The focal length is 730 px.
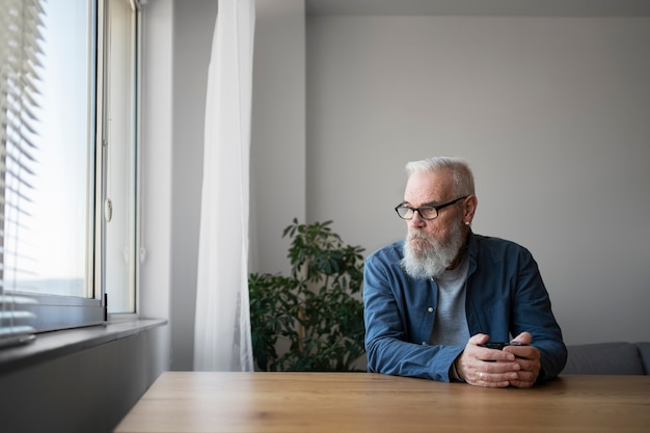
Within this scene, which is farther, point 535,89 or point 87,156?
point 535,89

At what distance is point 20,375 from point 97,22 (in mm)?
1783

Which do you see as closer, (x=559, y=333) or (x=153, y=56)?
(x=559, y=333)

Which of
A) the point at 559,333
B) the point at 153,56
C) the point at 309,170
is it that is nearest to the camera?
the point at 559,333

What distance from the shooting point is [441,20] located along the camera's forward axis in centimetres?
502

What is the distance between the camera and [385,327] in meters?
2.22

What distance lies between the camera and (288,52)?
4691 millimetres

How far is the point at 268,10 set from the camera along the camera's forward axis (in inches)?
184

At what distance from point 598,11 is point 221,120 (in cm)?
310

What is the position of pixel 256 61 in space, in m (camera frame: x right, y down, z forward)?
(-0.43, -0.98, 4.67)

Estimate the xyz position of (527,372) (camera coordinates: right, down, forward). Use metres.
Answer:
(0.48, 0.37, 1.74)

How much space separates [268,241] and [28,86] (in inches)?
116

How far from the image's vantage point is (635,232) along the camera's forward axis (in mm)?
4992

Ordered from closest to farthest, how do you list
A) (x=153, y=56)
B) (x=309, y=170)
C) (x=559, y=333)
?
(x=559, y=333) → (x=153, y=56) → (x=309, y=170)

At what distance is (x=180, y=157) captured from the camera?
374cm

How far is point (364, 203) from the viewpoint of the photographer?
16.1 ft

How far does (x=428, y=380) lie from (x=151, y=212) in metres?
2.05

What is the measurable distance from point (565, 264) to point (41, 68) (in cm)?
393

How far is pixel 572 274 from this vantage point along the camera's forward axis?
16.2ft

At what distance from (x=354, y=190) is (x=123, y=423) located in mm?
3795

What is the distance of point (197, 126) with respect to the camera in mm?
3768

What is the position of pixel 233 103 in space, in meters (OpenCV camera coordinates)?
(-0.39, -0.49, 3.15)

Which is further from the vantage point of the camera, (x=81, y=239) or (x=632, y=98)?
(x=632, y=98)
